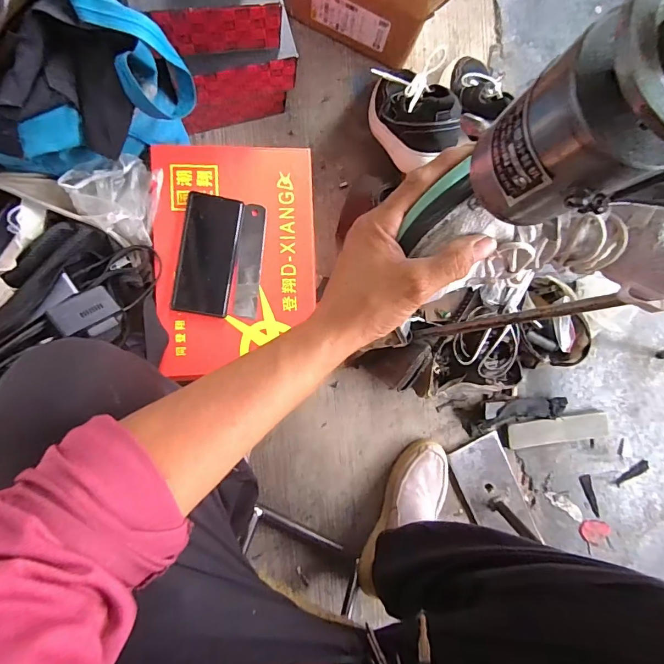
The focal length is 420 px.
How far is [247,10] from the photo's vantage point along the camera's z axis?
48.2 cm

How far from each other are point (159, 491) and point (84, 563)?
47 millimetres

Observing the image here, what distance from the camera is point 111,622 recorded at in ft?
0.780

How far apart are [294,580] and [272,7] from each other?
2.723ft

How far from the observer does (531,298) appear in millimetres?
725

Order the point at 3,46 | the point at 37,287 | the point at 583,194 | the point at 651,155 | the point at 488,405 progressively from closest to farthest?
1. the point at 651,155
2. the point at 583,194
3. the point at 3,46
4. the point at 37,287
5. the point at 488,405

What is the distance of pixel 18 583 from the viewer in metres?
0.193

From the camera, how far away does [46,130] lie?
48.6cm

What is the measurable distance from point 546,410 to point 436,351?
275mm

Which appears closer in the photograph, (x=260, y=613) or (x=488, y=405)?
(x=260, y=613)

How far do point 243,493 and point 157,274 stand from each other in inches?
12.95

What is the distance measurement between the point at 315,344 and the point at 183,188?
40.0 cm

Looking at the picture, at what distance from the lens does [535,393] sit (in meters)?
0.820

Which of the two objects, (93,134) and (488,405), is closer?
(93,134)

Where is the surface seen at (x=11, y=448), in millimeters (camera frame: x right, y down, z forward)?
(-216, 78, 283)

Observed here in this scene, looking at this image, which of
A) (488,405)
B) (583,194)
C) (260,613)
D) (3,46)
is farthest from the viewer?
(488,405)

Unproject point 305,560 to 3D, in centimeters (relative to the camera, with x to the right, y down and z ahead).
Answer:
(-4.6, 39.3, 72.1)

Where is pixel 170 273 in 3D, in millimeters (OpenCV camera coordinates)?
(-222, -80, 576)

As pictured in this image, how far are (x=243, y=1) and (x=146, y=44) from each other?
0.390ft

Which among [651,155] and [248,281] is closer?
[651,155]

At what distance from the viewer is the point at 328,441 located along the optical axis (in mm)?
733

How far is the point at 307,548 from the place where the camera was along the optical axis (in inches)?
28.42

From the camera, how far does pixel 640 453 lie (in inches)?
32.10
